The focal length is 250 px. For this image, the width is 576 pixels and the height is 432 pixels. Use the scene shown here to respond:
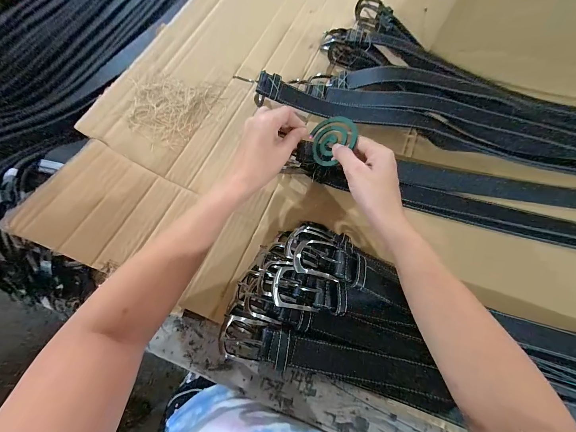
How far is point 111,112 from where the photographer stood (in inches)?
15.07

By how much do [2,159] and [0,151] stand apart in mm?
12

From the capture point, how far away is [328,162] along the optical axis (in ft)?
1.113

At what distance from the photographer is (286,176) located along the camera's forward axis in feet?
1.388

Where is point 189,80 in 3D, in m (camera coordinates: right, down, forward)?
(-0.170, -0.234, 0.434)

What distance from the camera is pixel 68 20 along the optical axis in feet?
1.497

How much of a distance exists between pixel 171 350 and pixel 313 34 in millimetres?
631

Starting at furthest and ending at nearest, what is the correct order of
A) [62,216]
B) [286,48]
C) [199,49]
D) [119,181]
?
1. [286,48]
2. [199,49]
3. [119,181]
4. [62,216]

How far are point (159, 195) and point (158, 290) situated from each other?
16.9 cm

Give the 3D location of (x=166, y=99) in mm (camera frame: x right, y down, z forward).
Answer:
(-197, -189, 409)

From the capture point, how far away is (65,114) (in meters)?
0.377

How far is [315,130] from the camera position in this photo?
1.192 feet

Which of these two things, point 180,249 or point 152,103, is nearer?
point 180,249

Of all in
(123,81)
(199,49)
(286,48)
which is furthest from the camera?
(286,48)

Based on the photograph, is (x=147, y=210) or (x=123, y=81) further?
(x=123, y=81)

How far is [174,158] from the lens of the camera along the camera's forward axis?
1.302ft

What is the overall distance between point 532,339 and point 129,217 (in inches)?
30.50

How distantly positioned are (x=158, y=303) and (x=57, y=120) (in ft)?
1.075

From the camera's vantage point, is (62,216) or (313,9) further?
(313,9)

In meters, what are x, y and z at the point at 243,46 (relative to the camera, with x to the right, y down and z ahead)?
(-0.086, -0.327, 0.486)

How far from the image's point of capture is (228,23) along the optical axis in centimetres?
48.4

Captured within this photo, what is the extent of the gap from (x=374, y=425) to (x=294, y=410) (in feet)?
0.306

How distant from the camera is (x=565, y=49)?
0.470m
